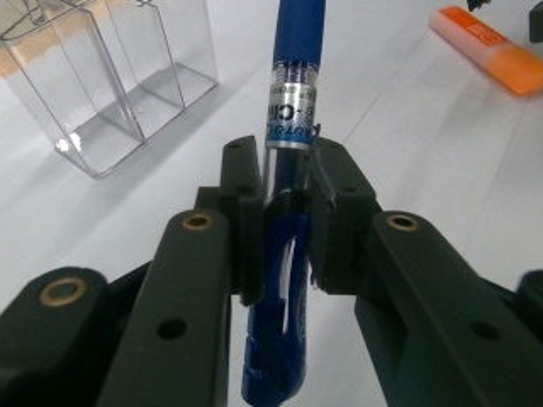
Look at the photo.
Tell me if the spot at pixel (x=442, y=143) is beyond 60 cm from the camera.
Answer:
No
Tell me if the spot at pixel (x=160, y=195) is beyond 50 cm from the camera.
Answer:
No
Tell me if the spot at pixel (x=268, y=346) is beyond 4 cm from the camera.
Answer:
Yes
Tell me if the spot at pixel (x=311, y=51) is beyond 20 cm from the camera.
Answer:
No
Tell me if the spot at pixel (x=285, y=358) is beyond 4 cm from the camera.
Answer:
Yes
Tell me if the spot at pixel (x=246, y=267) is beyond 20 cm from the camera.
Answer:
No
